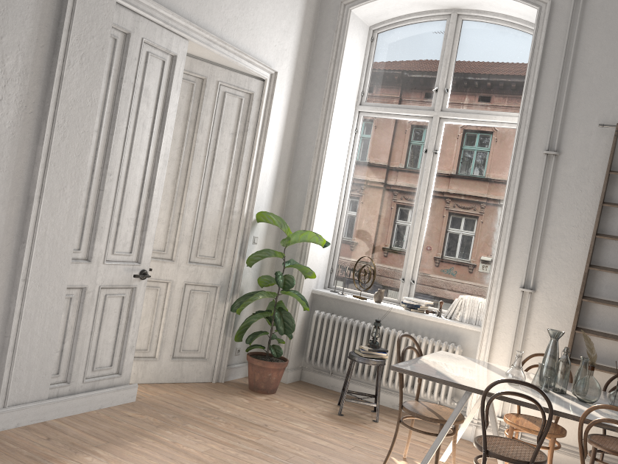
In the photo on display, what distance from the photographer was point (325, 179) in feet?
21.4

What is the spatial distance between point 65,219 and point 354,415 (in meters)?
2.99

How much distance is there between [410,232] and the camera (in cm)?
648

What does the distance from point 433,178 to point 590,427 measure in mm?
3294

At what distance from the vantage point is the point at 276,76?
603 cm

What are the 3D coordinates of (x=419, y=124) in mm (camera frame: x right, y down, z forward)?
(1108, -1075, 6535)

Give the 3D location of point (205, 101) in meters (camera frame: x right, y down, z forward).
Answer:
(-0.89, -1.13, 5.64)

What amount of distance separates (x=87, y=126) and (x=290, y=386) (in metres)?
3.27

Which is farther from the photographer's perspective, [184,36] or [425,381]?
[425,381]

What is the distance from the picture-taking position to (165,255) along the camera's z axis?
560 cm

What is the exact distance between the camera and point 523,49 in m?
6.10

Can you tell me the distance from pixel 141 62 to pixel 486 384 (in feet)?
10.6

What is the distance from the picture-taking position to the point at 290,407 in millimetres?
5630

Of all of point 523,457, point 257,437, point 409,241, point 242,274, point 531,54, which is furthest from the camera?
point 409,241

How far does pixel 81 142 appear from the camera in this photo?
14.0 feet

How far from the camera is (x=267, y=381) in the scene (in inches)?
232

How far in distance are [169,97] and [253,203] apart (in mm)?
1440

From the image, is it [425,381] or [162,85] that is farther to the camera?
[425,381]

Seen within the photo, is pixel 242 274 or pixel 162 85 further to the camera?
pixel 242 274

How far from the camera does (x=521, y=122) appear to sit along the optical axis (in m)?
5.56

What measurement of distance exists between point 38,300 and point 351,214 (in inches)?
137

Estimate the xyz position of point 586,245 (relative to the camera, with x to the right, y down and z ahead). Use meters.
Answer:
(2.24, 0.11, 5.25)

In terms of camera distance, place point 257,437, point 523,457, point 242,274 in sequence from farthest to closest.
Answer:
point 242,274 > point 257,437 > point 523,457
